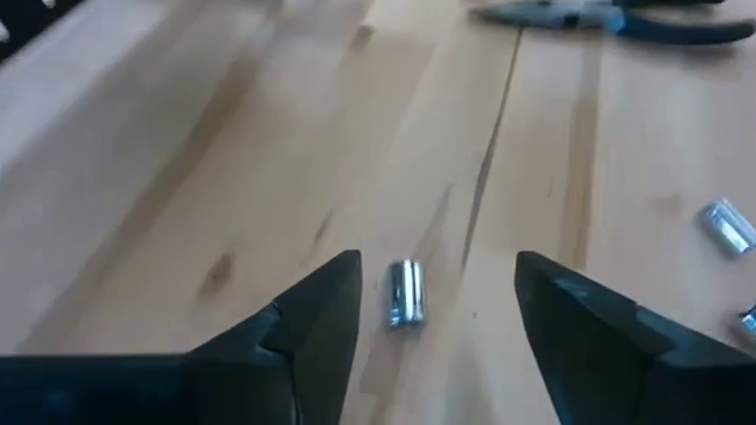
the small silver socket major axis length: 23 millimeters
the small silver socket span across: 12 millimeters
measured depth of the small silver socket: 145 millimeters
